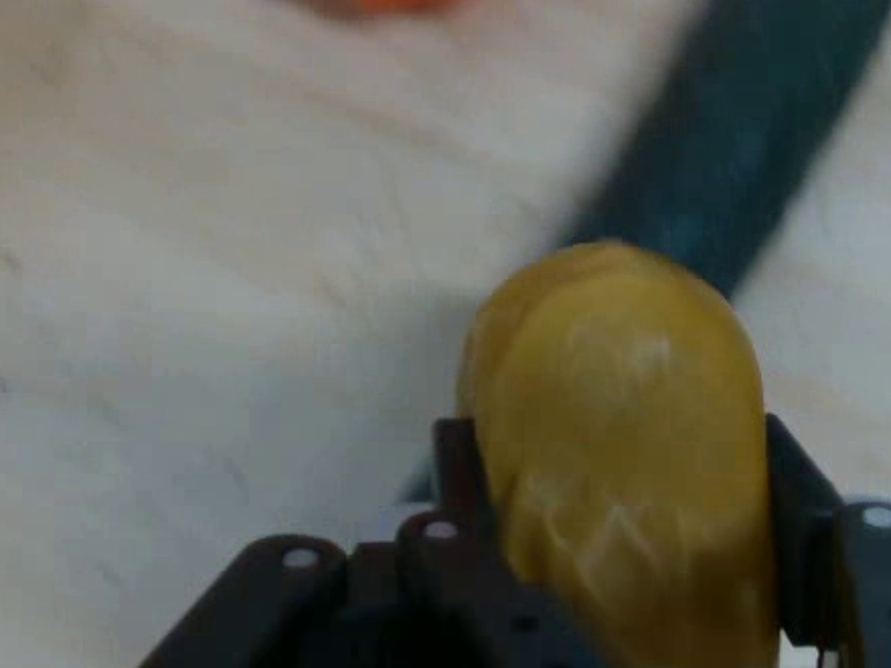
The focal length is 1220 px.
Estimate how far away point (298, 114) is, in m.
0.299
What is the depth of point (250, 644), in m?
0.124
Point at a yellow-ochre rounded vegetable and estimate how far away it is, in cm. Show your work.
Position in the image: (610, 379)
Edge pixels: (487, 469), (763, 450)
Apparent size = sqrt((763 - 487)**2 + (469 - 450)**2) = 277 px
Physical size ~ 3.8 cm
Distance = focal length * physical size / apparent size = 1220 * 3.8 / 277 = 16.7 cm
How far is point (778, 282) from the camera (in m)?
0.281
